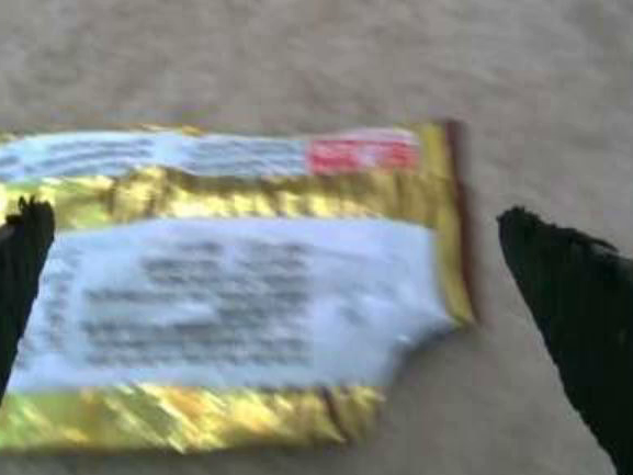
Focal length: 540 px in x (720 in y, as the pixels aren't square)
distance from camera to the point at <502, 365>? 15.1 cm
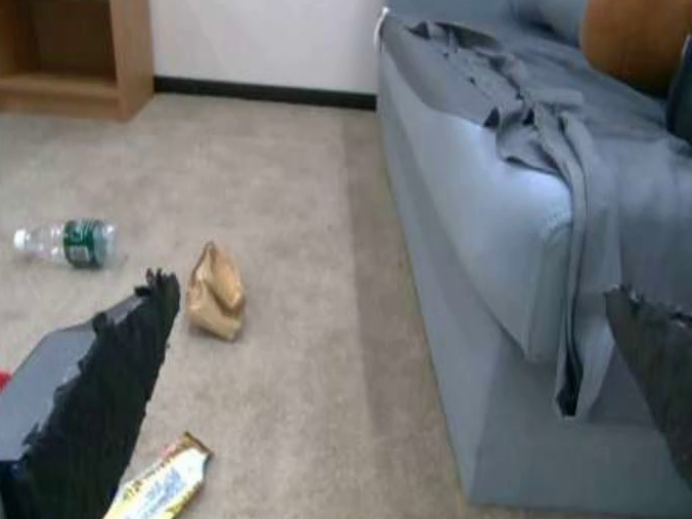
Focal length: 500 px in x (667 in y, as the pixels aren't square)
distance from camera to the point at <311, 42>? 181.7 cm
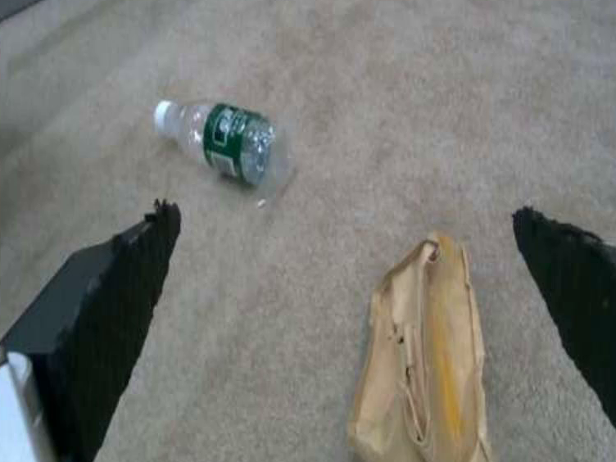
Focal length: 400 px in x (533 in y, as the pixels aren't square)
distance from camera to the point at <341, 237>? 41.2 cm
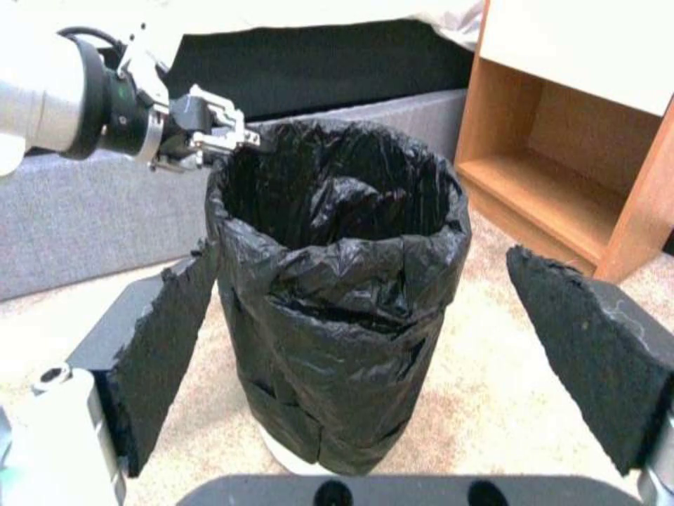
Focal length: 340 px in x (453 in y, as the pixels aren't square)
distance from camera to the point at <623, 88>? 57.3 cm
